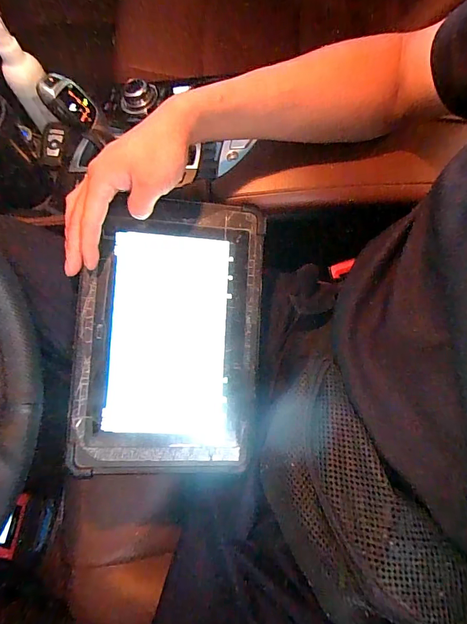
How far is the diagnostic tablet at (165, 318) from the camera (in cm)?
42.8
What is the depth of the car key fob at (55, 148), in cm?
54.5
